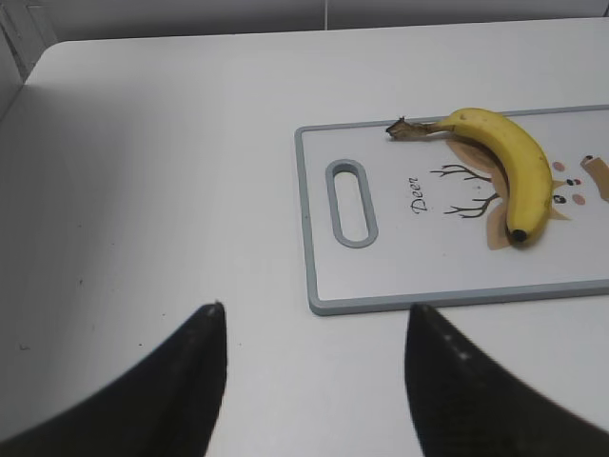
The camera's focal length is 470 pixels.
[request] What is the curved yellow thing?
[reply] A banana.
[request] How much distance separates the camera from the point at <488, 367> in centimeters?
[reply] 9 centimeters
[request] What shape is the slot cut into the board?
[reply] It is a long, narrow slot with rounded ends.
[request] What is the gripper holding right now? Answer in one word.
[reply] Nothing
